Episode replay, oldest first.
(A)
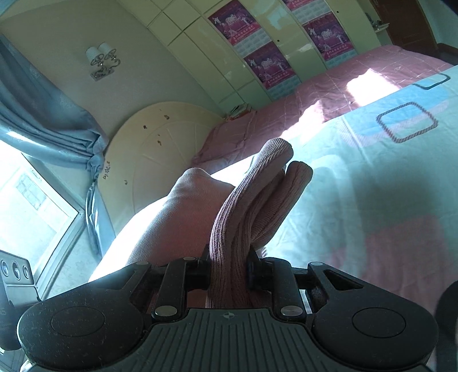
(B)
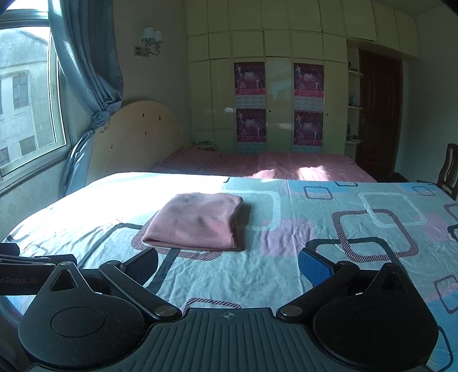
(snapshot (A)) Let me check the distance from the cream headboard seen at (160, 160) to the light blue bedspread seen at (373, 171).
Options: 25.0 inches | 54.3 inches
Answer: 54.3 inches
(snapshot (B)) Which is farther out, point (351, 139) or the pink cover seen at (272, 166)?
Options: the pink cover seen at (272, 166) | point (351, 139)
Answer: point (351, 139)
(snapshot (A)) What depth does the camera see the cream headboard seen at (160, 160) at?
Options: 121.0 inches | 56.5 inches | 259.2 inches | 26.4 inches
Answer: 56.5 inches
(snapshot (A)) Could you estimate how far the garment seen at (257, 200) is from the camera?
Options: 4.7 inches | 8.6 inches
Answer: 4.7 inches
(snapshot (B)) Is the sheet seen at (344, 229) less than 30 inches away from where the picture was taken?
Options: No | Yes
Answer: Yes
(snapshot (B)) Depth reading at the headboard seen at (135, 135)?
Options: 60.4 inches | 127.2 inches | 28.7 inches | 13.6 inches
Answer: 60.4 inches
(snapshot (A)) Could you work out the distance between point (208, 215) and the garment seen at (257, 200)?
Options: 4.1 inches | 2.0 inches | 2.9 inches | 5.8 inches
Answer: 2.0 inches
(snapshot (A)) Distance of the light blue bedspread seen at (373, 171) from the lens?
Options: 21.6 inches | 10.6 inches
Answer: 10.6 inches
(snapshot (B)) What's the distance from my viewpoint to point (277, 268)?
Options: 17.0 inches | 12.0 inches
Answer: 17.0 inches
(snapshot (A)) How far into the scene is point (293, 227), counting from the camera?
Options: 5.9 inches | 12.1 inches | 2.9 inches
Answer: 12.1 inches
